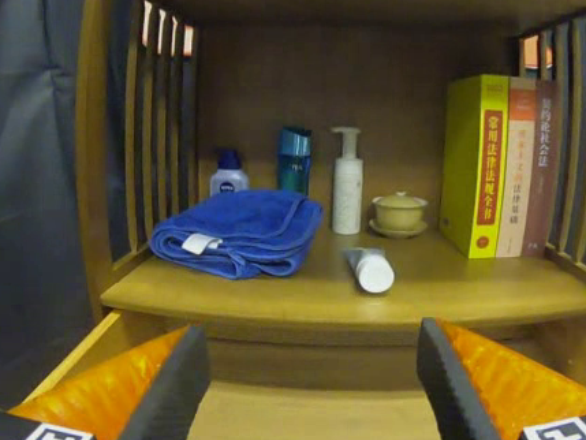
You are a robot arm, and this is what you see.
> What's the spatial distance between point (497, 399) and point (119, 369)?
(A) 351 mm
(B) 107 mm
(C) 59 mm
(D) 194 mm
B
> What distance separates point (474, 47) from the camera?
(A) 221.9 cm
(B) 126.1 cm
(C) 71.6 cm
C
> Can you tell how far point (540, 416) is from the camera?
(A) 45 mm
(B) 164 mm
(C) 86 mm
C
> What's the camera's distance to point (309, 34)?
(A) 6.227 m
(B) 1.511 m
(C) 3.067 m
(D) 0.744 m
D
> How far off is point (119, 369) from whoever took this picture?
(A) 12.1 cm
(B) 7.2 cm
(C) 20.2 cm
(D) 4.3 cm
A
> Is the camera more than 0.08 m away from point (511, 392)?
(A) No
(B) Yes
B
